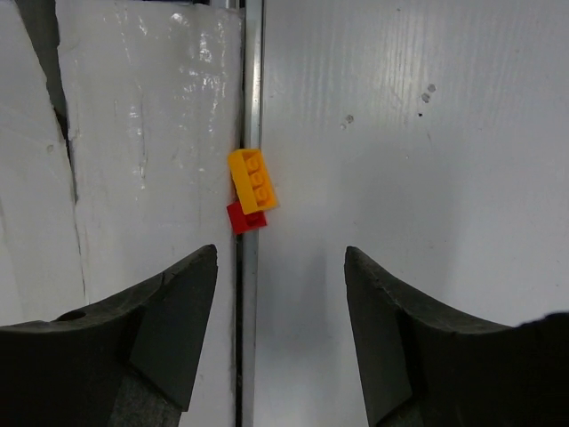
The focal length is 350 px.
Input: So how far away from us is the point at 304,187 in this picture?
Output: 0.188 m
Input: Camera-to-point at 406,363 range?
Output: 0.070 m
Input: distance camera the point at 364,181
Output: 0.185 m
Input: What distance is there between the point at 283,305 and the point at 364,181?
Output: 0.085 m
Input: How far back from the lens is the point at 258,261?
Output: 0.199 m
